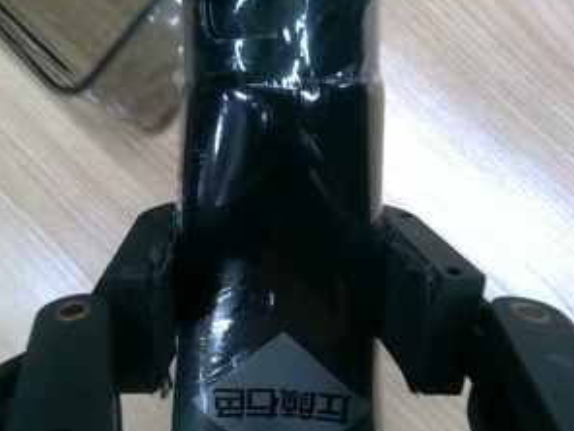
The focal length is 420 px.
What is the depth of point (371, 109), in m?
0.08
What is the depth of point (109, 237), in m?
0.22
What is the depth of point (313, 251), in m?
0.08
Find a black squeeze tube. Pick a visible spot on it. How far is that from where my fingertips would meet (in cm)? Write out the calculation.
Where the fingertips would meet: at (271, 235), depth ~ 11.2 cm
Black squeeze tube: at (280, 298), depth ~ 7.9 cm
Ahead = object depth - fingertip depth = 7.9 - 11.2 = -3.3 cm
Right of the fingertips ~ -0.1 cm
Down from the fingertips ~ 1.0 cm
Straight-line distance = sqrt(ahead**2 + right**2 + down**2) = sqrt((-3.3)**2 + (-0.1)**2 + 1.0**2) = 3.4 cm
